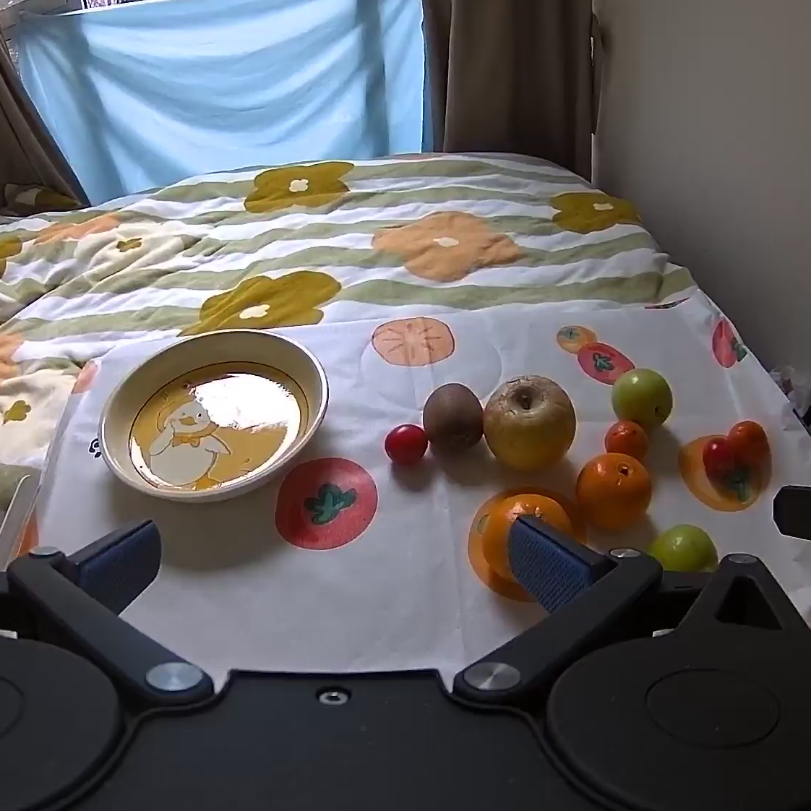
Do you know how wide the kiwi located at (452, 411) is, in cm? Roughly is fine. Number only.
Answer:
5
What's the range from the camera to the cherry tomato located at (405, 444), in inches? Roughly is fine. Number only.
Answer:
16
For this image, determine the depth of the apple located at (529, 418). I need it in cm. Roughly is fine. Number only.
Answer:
37
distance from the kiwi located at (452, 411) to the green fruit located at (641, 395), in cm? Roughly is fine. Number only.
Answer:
16
